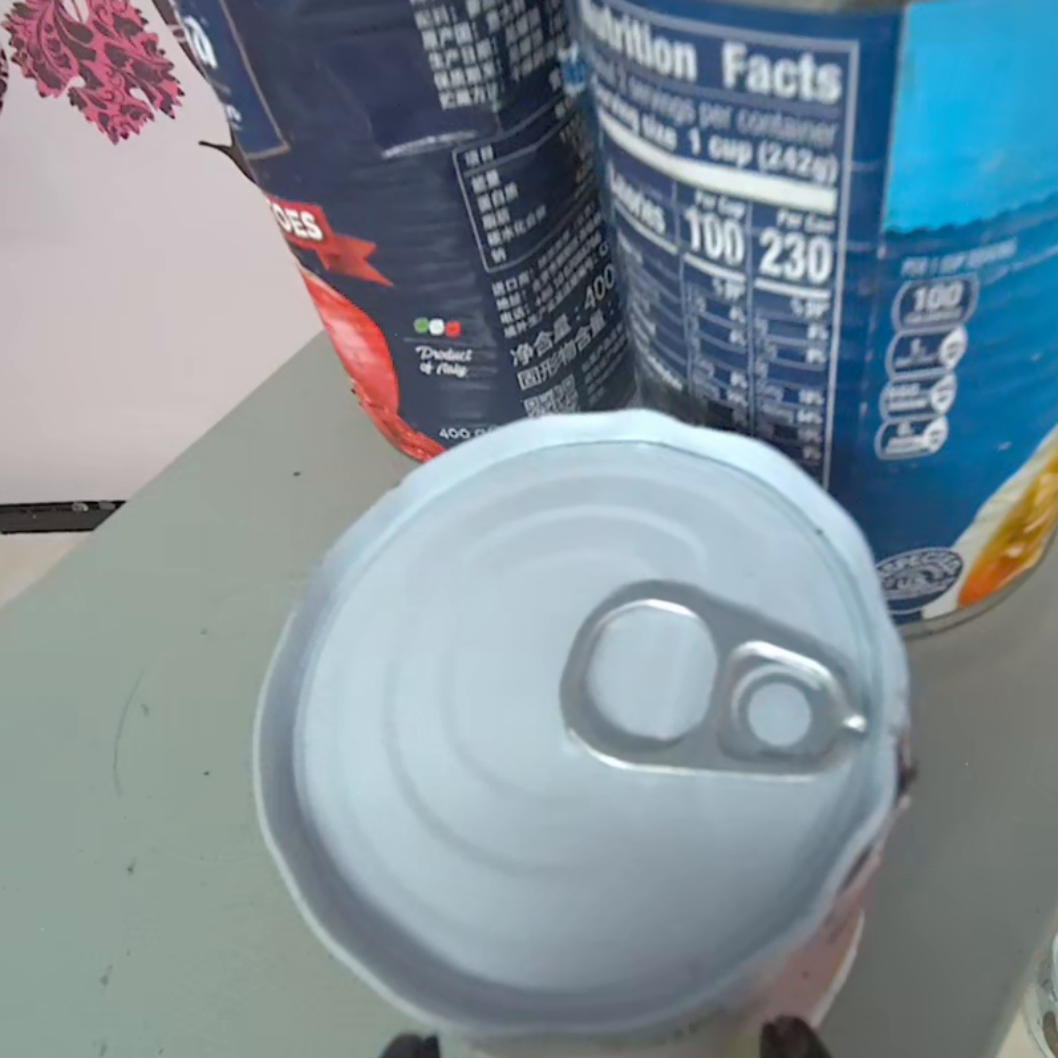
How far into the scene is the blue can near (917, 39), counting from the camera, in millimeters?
82 mm
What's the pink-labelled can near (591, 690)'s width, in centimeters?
7.0 cm
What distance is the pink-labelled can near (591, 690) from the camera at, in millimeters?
98 mm
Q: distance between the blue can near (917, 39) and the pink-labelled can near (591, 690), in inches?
2.7 in
